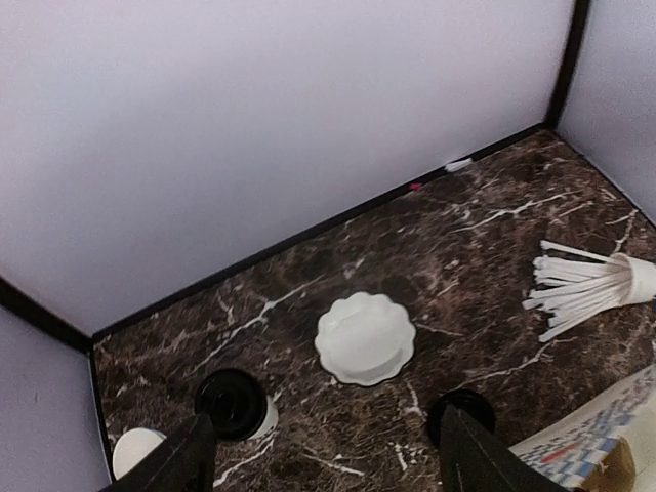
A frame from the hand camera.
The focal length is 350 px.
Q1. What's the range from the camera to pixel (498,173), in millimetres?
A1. 639 millimetres

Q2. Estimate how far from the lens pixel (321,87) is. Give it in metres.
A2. 0.449 metres

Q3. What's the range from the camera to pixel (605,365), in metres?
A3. 0.395 metres

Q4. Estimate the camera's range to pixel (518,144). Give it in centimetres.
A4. 68.0 centimetres

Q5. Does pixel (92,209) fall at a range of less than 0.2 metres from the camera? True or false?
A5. false

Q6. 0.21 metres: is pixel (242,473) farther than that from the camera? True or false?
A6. true

